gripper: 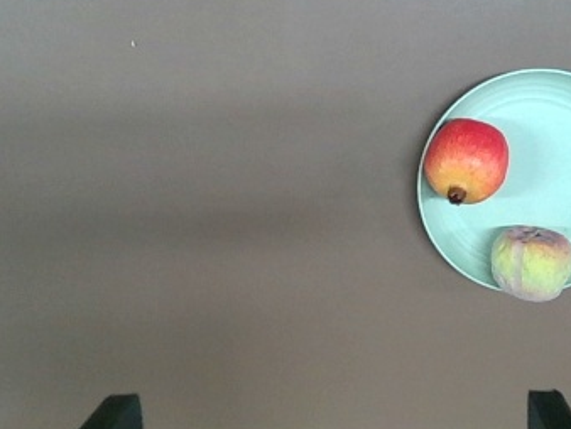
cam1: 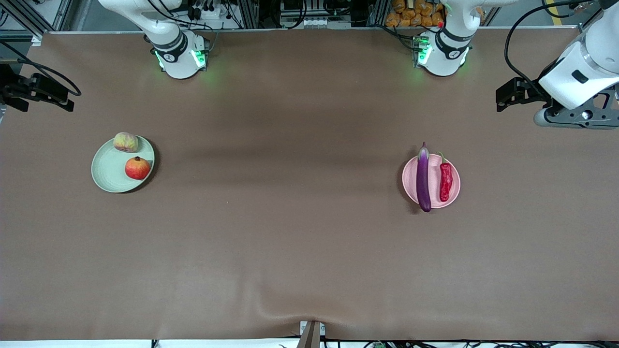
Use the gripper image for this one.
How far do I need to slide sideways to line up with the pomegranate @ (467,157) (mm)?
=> right by 89
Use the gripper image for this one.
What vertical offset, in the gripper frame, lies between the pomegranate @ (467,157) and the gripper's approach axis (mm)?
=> up by 21
